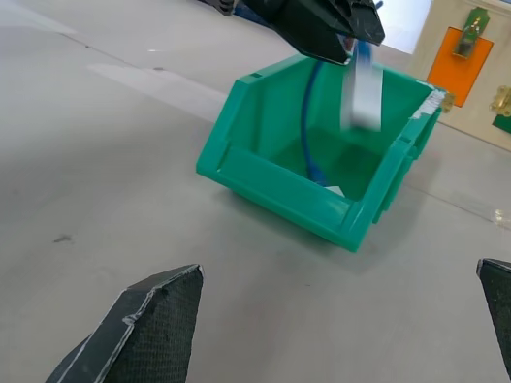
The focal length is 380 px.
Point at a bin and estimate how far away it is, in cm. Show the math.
Location: (280, 188)
Edges: (233, 87), (404, 175)
Apparent size = √((404 - 233)² + (175 - 87)²) = 192 px
True size ≈ 12.5 cm
Depth = focal length · true size / apparent size = 380 · 12.5 / 192 = 24.7 cm
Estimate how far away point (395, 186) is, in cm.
26.1
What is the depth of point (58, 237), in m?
0.226
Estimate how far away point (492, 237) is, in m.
0.326
